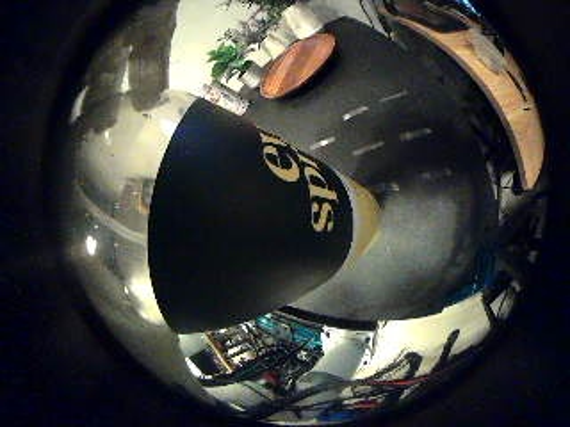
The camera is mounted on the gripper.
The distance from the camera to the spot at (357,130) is 20.4 centimeters.
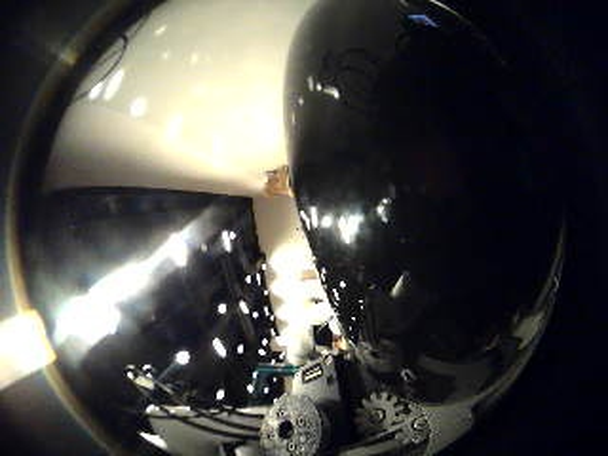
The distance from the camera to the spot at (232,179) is 267.7 centimeters.
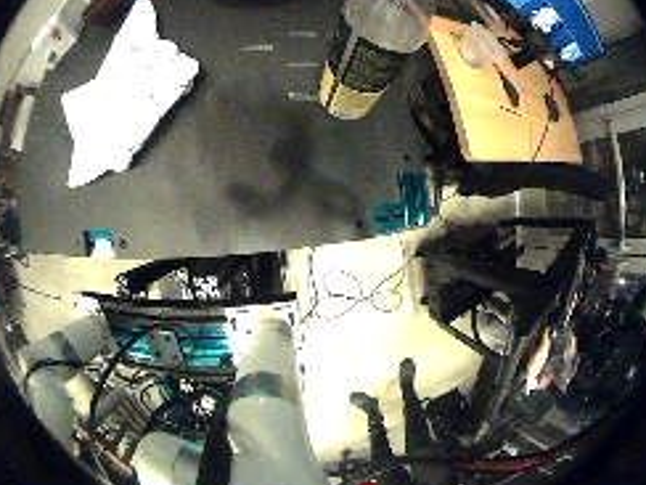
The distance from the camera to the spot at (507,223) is 110.0 centimeters.
